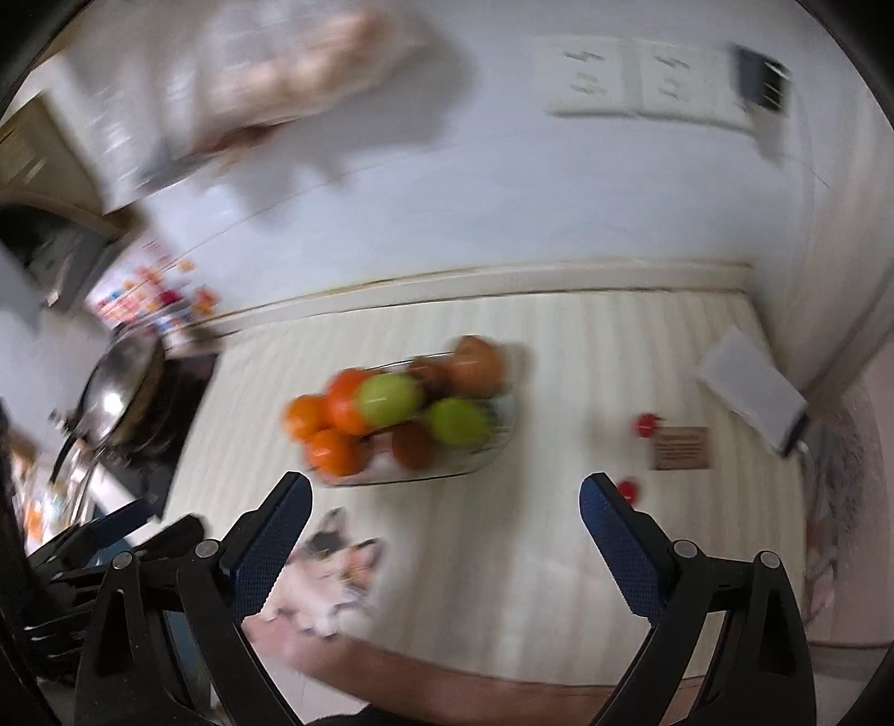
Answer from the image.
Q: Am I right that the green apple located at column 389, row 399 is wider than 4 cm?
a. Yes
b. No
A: a
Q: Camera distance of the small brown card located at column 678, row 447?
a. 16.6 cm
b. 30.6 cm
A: b
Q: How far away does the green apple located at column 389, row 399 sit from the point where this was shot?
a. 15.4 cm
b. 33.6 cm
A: b
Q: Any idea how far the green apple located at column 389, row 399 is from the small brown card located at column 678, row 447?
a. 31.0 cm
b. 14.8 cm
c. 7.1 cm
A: a
